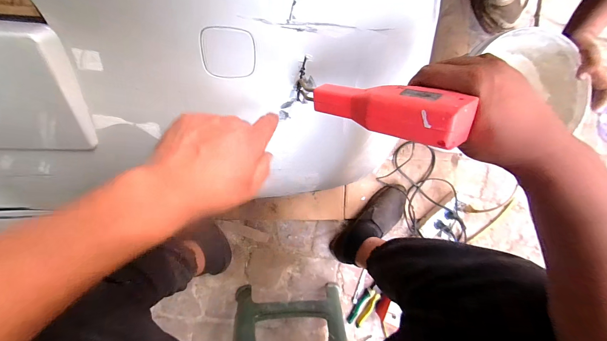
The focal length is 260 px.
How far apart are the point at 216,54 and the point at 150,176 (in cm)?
18.1

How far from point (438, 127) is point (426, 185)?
62.2cm

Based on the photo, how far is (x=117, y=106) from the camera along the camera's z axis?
0.324 m

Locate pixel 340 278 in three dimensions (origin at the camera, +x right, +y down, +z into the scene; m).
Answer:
(0.113, 0.330, 0.785)

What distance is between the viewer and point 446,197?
0.766 meters

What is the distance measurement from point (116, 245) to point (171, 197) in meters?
0.048

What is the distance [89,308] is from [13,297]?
0.135 metres

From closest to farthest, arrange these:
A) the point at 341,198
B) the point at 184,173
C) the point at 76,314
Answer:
the point at 184,173 < the point at 76,314 < the point at 341,198

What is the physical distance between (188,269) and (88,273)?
374 mm

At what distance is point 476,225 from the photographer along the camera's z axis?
0.831 m

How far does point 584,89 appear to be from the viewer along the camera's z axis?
1.650 feet

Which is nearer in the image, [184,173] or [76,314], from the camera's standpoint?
[184,173]

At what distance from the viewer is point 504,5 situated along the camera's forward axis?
2.286 feet

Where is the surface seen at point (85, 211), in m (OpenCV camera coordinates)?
(-0.150, 0.028, 0.178)

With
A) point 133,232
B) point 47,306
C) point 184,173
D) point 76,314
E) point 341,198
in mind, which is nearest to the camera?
point 47,306

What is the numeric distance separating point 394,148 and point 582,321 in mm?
558

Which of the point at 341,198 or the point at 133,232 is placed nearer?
the point at 133,232

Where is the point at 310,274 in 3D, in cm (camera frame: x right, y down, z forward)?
(2.0, 31.4, 77.5)

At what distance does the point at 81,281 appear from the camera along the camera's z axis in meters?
0.166

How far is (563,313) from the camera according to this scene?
23.3cm

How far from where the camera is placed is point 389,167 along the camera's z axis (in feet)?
2.477

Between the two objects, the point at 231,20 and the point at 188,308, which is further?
the point at 188,308

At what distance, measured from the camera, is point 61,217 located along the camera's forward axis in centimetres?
17.3
